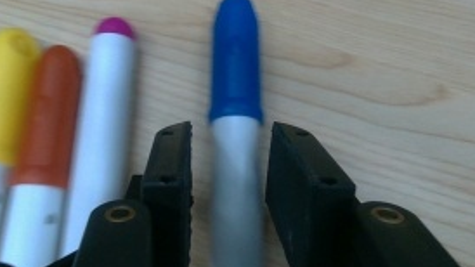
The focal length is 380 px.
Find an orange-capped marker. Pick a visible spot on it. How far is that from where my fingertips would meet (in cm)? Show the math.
Where the fingertips would meet: at (223, 160), depth ≈ 11.2 cm
Orange-capped marker: at (39, 177), depth ≈ 10.4 cm
Forward = object depth - fingertip depth = 10.4 - 11.2 = -0.8 cm
Right of the fingertips ≈ -5.2 cm
Down from the fingertips ≈ 0.4 cm
Distance = sqrt(forward^2 + right^2 + down^2) = sqrt((-0.8)^2 + (-5.2)^2 + 0.4^2) = 5.3 cm
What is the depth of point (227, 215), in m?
0.11
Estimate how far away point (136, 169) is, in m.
0.12
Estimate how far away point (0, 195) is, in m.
0.11
